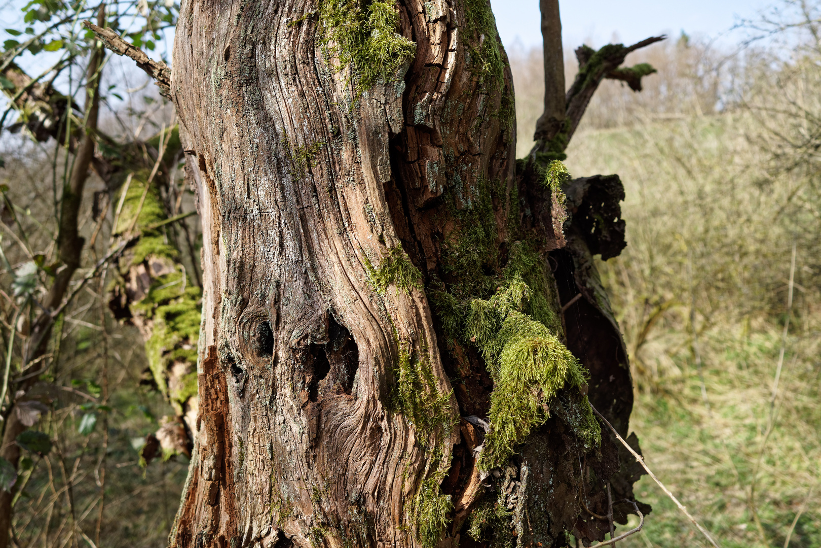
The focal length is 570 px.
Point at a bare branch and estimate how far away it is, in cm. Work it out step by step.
Pixel: (136, 55)
Endpoints: (86, 21), (170, 83)
Size in pixels = √((170 − 86)² + (83 − 21)²) = 104 px
Real size ≈ 14.8 cm
Depth = focal length × real size / size in pixels = 570 × 14.8 / 104 = 81.1 cm
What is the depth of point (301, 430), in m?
0.656
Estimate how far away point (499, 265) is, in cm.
75.4
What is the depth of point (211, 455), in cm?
71.5
